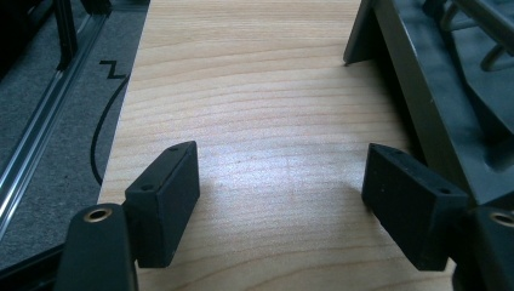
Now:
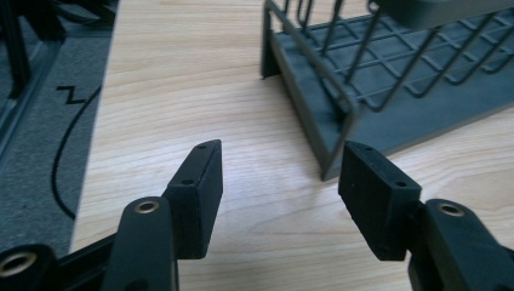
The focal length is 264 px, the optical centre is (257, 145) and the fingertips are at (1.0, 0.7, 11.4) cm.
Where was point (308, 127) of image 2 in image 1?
[424, 140]
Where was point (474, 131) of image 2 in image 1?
out of view
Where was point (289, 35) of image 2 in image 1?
[410, 1]
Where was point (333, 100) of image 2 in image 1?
[483, 112]
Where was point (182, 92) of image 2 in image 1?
[234, 78]
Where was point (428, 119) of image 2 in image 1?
out of view
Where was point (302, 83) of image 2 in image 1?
[427, 73]
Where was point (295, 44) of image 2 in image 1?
[418, 12]
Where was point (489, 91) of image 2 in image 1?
out of view
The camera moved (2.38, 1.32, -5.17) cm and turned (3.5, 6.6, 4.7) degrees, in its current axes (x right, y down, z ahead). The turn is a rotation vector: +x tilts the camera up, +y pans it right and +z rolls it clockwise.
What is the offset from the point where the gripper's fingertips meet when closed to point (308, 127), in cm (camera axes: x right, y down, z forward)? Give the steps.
Match in image 1: (424, 140)
Lens distortion: small
Without the rotation = (424, 140) rotated by (-3.5, -6.6, -4.7) degrees = (384, 144)
Parallax in x = 384 − 308 = 76 px
Pixels from centre = 384 − 257 = 127 px
Depth = (focal length × move right − pixels from centre × move ahead) / parallax = (264 × 2.38 − 127 × (-5.17)) / 76 = (628.32 − (-656.59)) / 76 = 1284.91 / 76 = 16.9 cm
Right of the camera = (x − centre x) × depth / focal length = (308 − 257) × 16.9 / 264 = 3.3 cm
Down from the camera = (y − centre y) × depth / focal length = (127 − 145) × 16.9 / 264 = -1.2 cm
From the fingertips = (right, down, depth) − fingertips = (3.3, -1.2, 16.9) − (1.0, 0.7, 11.4) = (2.3, -1.9, 5.5) cm
Between the fingers? no
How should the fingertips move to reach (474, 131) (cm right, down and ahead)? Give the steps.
Match in image 1: out of view, so can't triangulate
Depth by eye ≈ 18.6 cm
Right of the camera ≈ 15.5 cm
Down from the camera ≈ -1.0 cm
From the fingertips = (right, down, depth) − fingertips = (15.5, -1.0, 18.6) − (1.0, 0.7, 11.4) = (14.5, -1.7, 7.2) cm
Between the fingers? no
